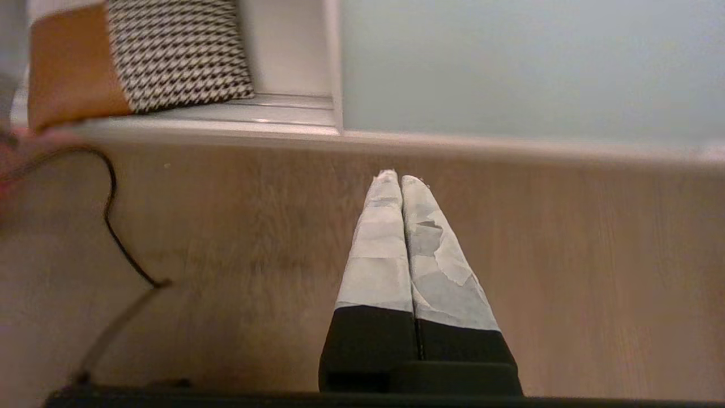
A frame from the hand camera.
Input: The point at (659, 160) is it farther from camera than the point at (141, 52)? Write 1 for yes and 0 for no.
Output: 1
Input: Less than 100 centimetres from the camera: is that where the point at (268, 264) is? Write 1 for yes and 0 for no.
Output: 1
Input: Find the distance between the floor @ (237, 255) and the point at (669, 242). (in centimetres) No need to be exact. Don't use digits.
Output: One hundred nine centimetres
Input: camera to the floor @ (237, 255) distance pls
(in centimetres) No need to be exact. Don't use digits.
Output: Eighty-three centimetres
Input: How much distance lies between the point at (141, 52) and the point at (563, 86), point to point? (in centimetres) No need to be exact. Don't use digits.
Output: Seventy-nine centimetres
Input: I want to know how far the point at (669, 242) is from the camera. (in centimetres) No need to be exact. Don't use digits.
Output: Ninety-four centimetres
Input: How far back from the lens is the point at (563, 86)? (in centimetres) No need to be exact. Don't use digits.
Output: Sixty-two centimetres
